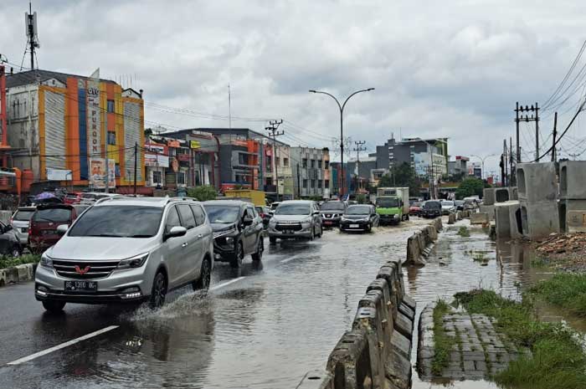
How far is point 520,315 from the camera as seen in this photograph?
380 inches

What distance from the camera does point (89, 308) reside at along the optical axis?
10.6m

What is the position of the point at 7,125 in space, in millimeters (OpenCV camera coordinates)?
(-25237, -6060, 59344)

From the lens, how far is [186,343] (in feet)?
26.8

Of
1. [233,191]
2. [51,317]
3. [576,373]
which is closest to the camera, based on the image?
[576,373]

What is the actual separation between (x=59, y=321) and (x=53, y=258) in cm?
90

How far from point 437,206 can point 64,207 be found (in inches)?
1786

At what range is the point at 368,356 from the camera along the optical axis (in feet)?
19.0

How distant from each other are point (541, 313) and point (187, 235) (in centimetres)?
594

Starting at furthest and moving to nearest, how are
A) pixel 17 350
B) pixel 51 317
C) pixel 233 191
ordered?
pixel 233 191 → pixel 51 317 → pixel 17 350

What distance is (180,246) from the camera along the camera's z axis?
36.6ft

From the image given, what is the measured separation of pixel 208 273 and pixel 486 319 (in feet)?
18.3

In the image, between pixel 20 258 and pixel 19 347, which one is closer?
pixel 19 347

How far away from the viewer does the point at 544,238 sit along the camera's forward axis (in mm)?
25094

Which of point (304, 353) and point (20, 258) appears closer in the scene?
point (304, 353)

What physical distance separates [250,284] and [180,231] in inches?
150

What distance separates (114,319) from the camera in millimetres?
9727

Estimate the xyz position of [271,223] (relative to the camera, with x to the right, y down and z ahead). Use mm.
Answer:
(-874, 1200, 27531)

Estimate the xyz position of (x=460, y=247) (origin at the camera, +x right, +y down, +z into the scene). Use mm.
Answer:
(6428, 2030, 25875)

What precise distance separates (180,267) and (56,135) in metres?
51.3

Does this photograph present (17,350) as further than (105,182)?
No

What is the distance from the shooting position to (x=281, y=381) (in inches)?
255

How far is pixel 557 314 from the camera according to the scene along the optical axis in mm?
10227
